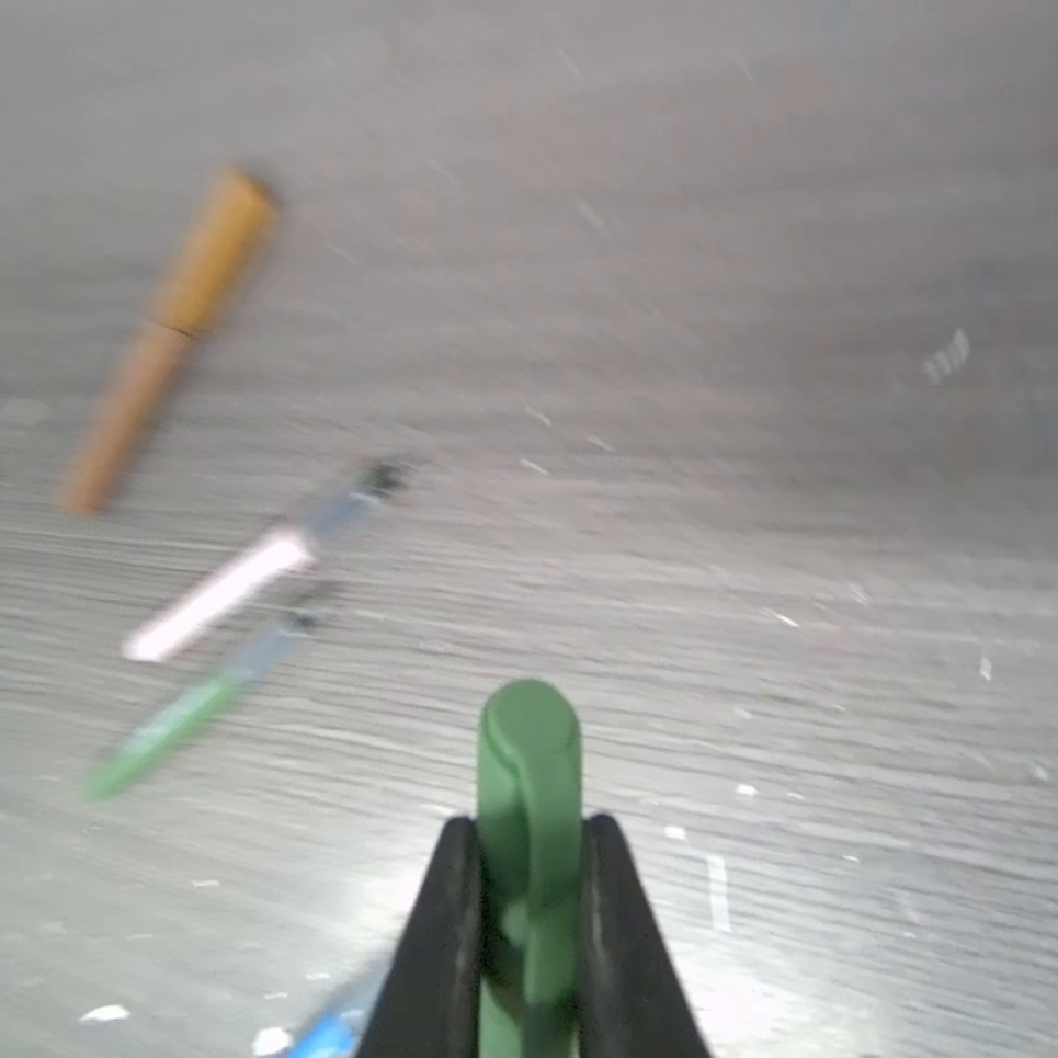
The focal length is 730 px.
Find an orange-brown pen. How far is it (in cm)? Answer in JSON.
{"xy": [237, 220], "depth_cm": 26.2}
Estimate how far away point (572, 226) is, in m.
0.22
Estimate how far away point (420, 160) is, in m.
0.25
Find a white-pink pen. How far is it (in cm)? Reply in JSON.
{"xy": [287, 549], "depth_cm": 24.1}
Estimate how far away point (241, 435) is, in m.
0.26
